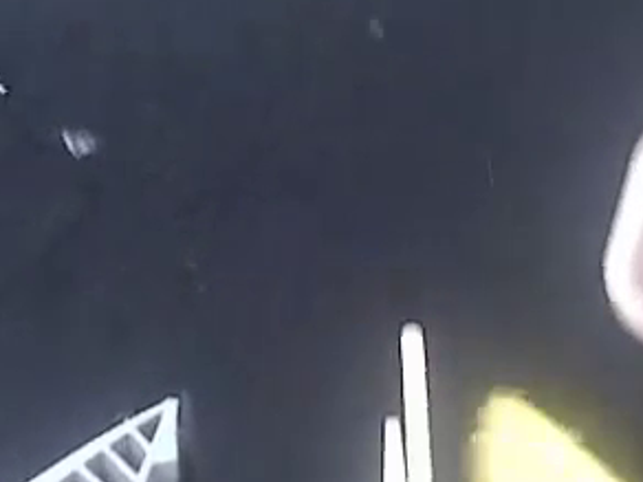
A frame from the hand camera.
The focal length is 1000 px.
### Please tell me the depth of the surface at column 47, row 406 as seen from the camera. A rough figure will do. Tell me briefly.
The estimated depth of the surface at column 47, row 406 from the camera is 0.23 m.

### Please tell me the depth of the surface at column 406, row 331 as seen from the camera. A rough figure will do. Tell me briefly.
The estimated depth of the surface at column 406, row 331 from the camera is 0.25 m.

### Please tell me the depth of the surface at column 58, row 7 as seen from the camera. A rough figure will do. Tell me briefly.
The estimated depth of the surface at column 58, row 7 from the camera is 0.28 m.

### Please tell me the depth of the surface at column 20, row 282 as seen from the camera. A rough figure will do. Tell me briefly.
The estimated depth of the surface at column 20, row 282 from the camera is 0.25 m.

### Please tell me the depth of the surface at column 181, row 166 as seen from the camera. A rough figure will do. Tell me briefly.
The estimated depth of the surface at column 181, row 166 from the camera is 0.27 m.

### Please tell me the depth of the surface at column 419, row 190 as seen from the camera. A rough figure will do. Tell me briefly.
The estimated depth of the surface at column 419, row 190 from the camera is 0.27 m.

